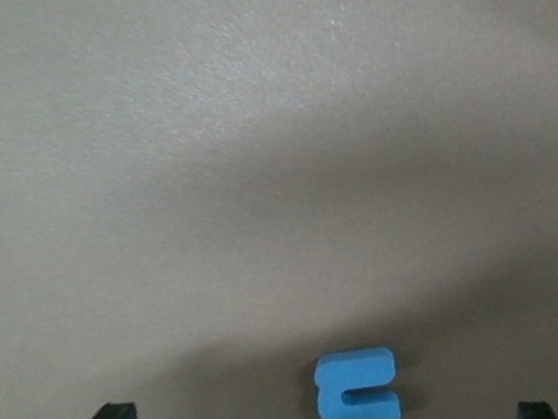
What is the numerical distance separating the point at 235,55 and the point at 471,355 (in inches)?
4.59

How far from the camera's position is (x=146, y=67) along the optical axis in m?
0.194

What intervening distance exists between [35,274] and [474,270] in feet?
0.436

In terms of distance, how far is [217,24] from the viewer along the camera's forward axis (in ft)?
0.625

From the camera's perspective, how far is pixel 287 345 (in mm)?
202

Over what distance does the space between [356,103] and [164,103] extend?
0.057 metres

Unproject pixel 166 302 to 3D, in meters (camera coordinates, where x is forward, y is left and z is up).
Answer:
(0.203, 0.033, -0.028)

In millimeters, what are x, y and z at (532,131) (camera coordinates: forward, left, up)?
(185, -77, 23)

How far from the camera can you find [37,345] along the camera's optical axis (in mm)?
209

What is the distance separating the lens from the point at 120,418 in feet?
0.489

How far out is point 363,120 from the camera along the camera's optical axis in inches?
7.47

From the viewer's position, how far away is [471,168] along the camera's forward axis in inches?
7.42

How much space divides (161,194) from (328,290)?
2.28 inches

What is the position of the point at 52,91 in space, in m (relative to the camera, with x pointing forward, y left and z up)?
(0.198, 0.066, 0.035)

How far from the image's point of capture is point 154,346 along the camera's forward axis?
205mm

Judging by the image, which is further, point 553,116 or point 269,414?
point 269,414

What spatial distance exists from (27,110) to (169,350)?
0.083 metres

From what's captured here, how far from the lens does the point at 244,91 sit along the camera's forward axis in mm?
192

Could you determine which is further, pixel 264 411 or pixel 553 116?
pixel 264 411

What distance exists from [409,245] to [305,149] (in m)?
0.043
